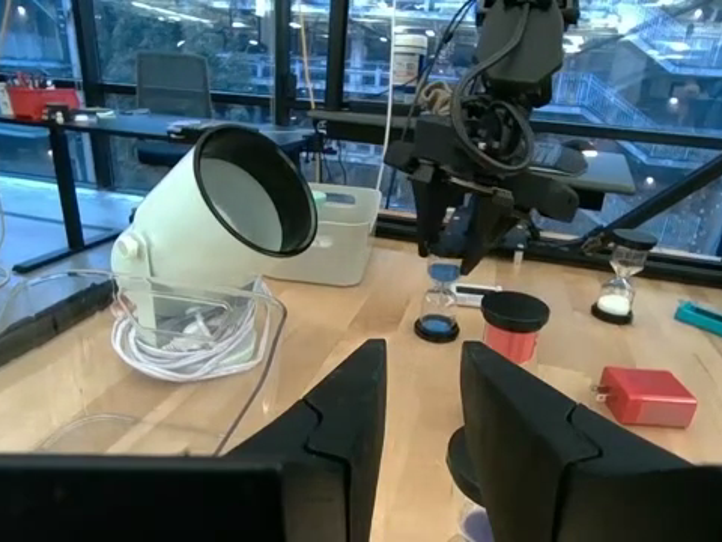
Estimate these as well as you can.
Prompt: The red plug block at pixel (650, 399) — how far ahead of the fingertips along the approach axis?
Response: ~0.222 meters

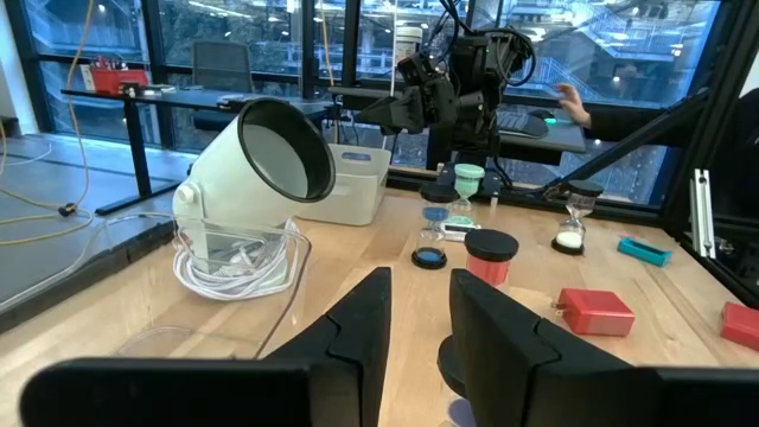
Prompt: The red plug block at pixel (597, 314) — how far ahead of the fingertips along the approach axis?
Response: ~0.222 meters

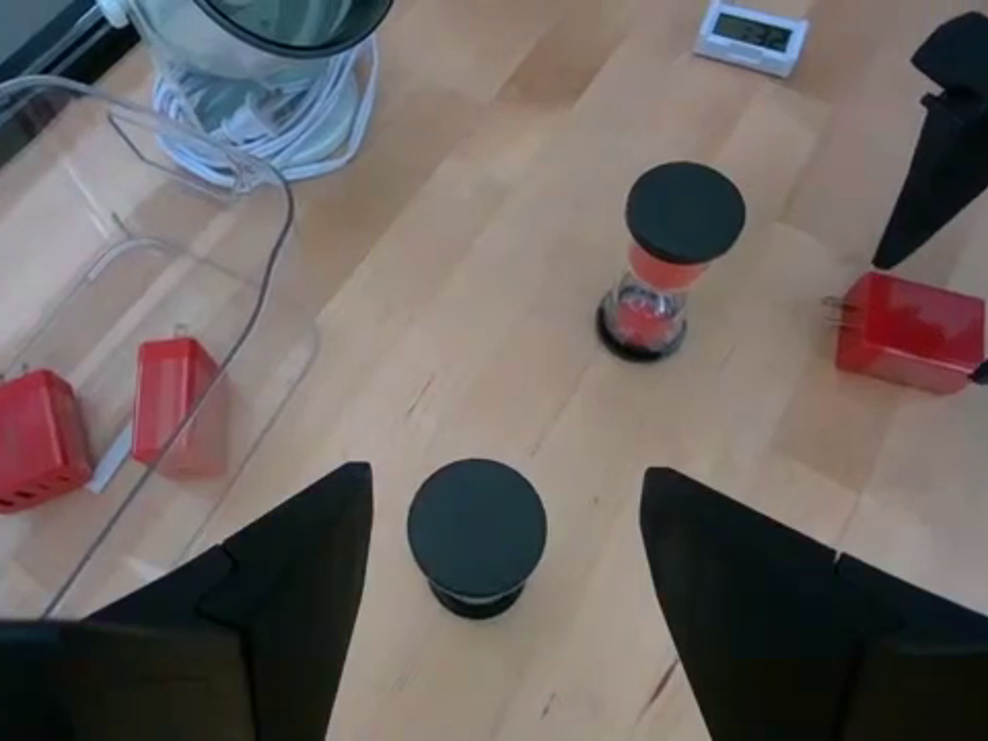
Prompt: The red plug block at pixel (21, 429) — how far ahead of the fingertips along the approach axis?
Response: ~0.186 meters

